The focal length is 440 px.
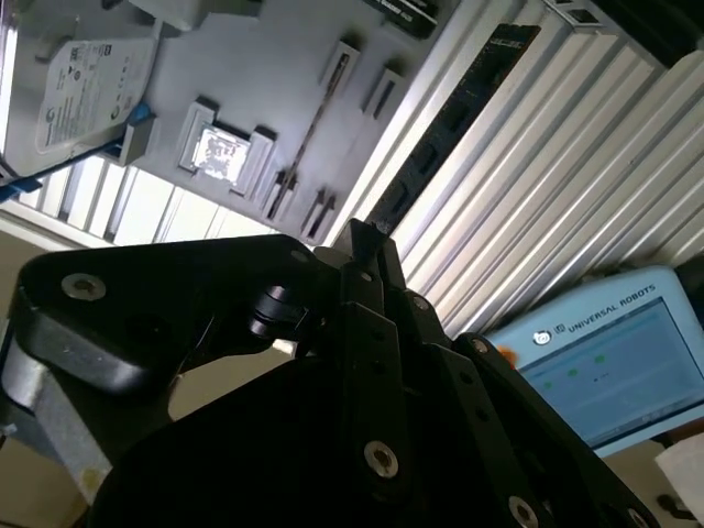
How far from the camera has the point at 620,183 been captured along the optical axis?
36.5 cm

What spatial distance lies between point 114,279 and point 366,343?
0.047 m

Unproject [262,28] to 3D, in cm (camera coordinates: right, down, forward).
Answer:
(-6.2, -16.4, 30.1)

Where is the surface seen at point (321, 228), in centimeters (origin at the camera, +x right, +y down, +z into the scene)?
(-2.4, -2.8, 35.3)

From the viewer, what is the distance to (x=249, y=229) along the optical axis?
0.384 m

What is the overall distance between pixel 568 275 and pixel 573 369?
0.096 m

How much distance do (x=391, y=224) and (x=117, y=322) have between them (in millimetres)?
98

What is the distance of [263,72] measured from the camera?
314mm

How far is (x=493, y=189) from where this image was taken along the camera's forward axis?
36.7cm

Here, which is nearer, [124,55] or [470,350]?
[470,350]

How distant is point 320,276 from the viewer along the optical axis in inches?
4.33

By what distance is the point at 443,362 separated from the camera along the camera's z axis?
92 millimetres

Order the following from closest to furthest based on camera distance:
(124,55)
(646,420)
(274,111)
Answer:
1. (124,55)
2. (274,111)
3. (646,420)

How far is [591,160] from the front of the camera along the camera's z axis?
0.355m

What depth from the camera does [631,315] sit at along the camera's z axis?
39.4cm

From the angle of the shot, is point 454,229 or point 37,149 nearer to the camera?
point 37,149

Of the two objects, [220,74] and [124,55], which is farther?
[220,74]

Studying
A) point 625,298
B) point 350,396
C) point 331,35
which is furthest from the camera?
point 625,298

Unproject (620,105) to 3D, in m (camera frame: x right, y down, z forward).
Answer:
(0.209, -0.123, 0.334)

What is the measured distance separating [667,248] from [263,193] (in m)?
0.368

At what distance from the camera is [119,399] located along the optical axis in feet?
0.219

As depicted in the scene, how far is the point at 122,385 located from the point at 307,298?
50 millimetres

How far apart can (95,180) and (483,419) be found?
0.381 metres
